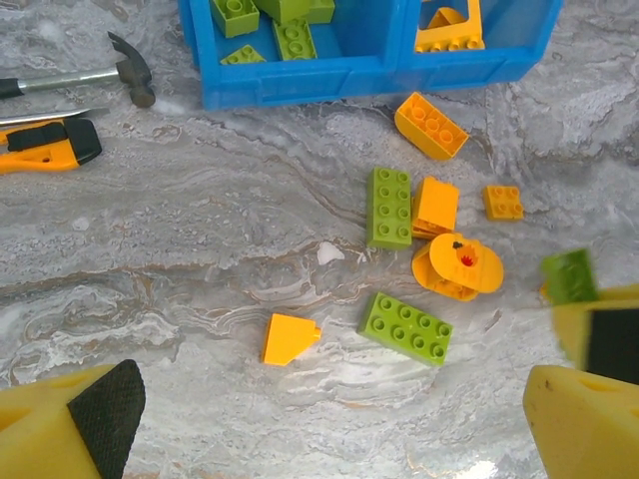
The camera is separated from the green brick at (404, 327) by 284 millimeters.
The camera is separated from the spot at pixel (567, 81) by 441 millimeters.
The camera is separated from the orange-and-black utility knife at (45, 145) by 271 millimeters.
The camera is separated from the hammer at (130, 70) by 304 millimeters.
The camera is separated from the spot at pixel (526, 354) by 321 millimeters.
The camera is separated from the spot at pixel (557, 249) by 362 millimeters.
